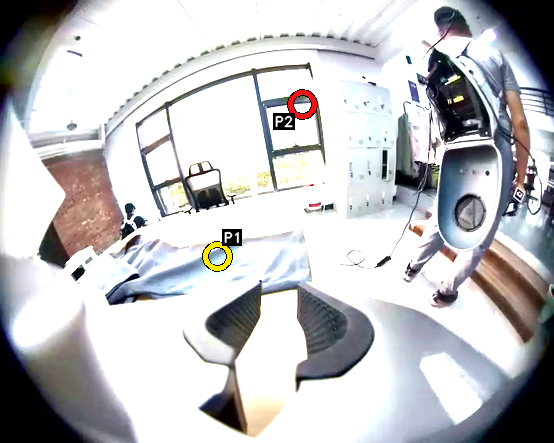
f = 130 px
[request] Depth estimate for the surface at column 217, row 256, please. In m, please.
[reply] 0.24 m
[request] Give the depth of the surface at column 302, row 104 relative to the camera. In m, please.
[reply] 1.69 m
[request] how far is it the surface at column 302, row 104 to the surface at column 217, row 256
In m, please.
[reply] 2.46 m
